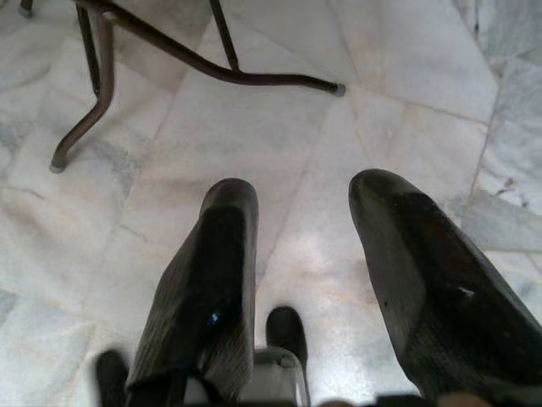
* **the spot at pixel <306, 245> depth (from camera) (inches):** 26.4
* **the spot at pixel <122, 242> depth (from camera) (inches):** 27.8
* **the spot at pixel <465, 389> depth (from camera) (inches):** 4.2
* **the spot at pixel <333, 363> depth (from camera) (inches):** 24.6
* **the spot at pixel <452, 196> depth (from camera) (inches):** 26.5
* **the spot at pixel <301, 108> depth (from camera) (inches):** 28.7
